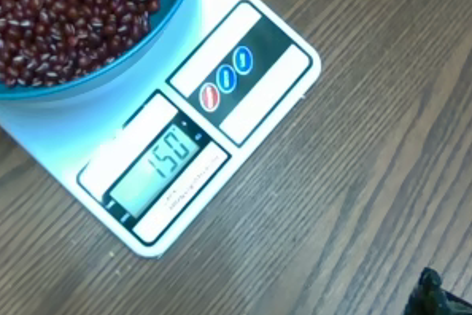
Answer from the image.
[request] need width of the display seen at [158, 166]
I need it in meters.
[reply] Roughly 0.021m.
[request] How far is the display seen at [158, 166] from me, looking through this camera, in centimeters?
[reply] Roughly 28.2cm.
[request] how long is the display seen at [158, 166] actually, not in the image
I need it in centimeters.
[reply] Roughly 5.2cm.
